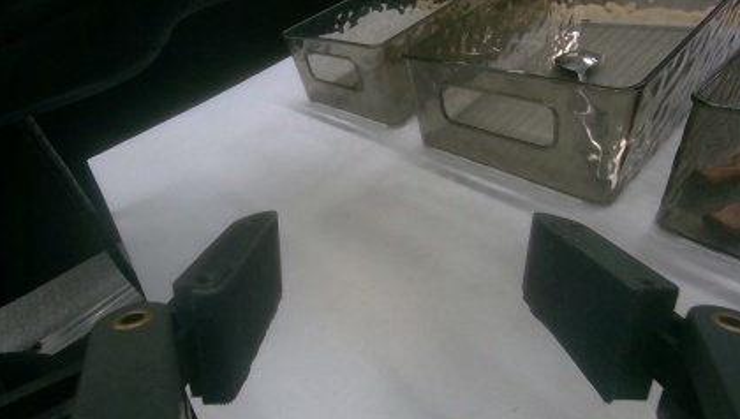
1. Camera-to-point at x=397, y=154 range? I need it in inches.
12.6 inches.
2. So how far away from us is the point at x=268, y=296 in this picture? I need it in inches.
3.5 inches.
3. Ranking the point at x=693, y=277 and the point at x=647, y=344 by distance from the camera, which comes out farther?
The point at x=693, y=277.
